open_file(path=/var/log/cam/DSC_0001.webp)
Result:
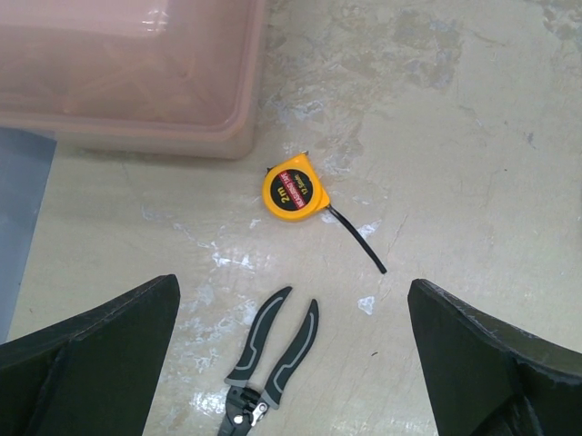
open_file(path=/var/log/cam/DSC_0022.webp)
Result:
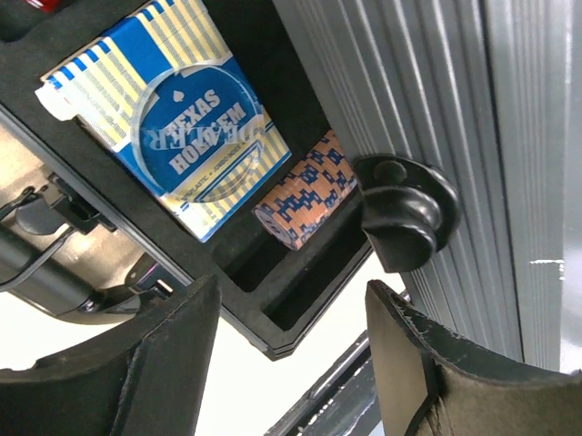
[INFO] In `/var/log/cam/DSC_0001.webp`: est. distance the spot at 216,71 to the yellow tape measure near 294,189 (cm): 15
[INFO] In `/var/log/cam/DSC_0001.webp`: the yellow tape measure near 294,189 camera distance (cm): 37
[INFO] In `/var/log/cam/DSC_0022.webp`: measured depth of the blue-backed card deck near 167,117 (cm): 16
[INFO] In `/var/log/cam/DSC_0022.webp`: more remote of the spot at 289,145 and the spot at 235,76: spot at 289,145
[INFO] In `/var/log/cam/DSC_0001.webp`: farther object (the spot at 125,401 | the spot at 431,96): spot at 431,96
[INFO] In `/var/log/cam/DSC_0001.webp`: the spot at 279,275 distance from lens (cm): 38
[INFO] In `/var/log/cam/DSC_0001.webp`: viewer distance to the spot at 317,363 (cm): 37
